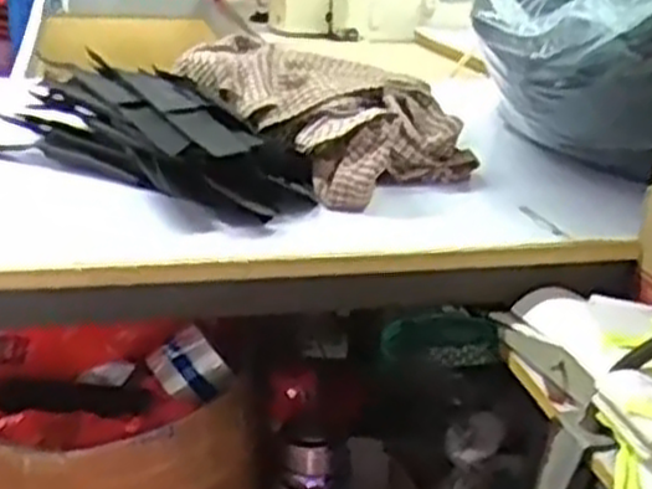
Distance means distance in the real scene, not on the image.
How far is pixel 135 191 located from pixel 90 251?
6.2 centimetres

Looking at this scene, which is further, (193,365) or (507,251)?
(193,365)

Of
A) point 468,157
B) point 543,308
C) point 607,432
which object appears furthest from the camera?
point 468,157

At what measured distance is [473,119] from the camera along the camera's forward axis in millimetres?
1144

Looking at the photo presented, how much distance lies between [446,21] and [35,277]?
1.07 metres

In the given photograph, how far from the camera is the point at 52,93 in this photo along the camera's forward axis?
89.0cm

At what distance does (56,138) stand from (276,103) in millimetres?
209

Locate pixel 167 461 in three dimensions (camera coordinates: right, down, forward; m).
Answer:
(-0.131, 0.178, 0.762)

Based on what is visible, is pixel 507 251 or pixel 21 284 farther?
pixel 507 251

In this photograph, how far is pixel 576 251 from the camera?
0.75 m

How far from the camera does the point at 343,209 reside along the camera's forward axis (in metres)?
0.78

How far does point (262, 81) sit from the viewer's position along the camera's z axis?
885 mm

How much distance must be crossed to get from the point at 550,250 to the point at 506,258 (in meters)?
0.04

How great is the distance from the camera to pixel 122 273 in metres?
0.67

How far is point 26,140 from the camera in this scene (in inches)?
34.52

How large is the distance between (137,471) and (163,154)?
0.857ft

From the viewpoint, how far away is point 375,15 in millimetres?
1599

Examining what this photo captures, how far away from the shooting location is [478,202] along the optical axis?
833 millimetres

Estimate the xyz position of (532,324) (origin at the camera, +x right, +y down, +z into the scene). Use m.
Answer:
(0.159, 0.062, 0.725)

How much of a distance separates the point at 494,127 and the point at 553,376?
1.458ft

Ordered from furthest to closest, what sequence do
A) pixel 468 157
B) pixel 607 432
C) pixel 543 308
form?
pixel 468 157
pixel 543 308
pixel 607 432

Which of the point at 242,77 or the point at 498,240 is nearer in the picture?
the point at 498,240

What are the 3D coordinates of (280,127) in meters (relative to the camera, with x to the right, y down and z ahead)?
(-0.043, -0.111, 0.880)
